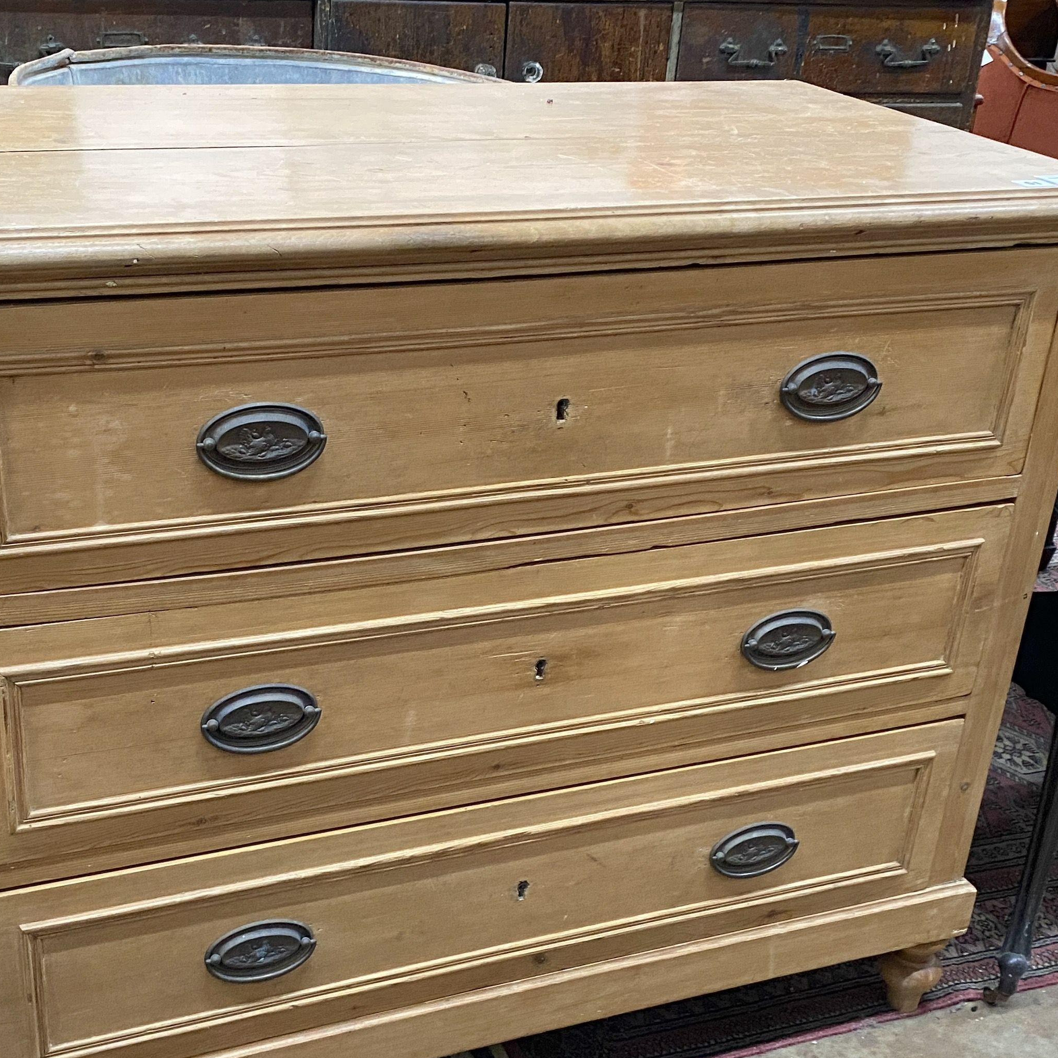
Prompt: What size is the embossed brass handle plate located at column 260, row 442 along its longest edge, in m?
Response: 0.10

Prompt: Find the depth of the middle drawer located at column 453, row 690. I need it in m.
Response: 1.91

